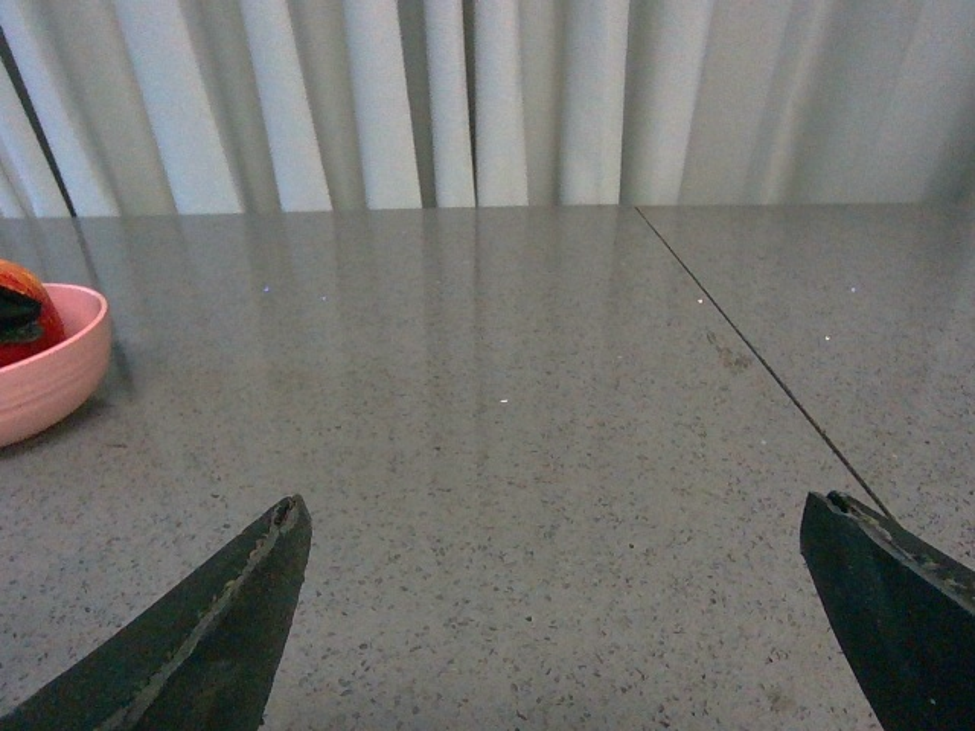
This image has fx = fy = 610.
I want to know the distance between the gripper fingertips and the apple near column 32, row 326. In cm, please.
~34.5cm

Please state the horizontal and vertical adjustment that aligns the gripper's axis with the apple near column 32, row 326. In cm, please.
Left by 25.7cm, down by 7.2cm

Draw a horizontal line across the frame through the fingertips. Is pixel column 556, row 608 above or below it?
Below

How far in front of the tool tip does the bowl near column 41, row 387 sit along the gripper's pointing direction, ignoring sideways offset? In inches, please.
~7.1in

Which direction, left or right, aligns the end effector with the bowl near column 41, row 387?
Left

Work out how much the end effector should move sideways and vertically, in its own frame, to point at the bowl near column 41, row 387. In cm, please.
Left by 23.2cm, down by 8.7cm

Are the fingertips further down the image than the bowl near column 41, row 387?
Yes

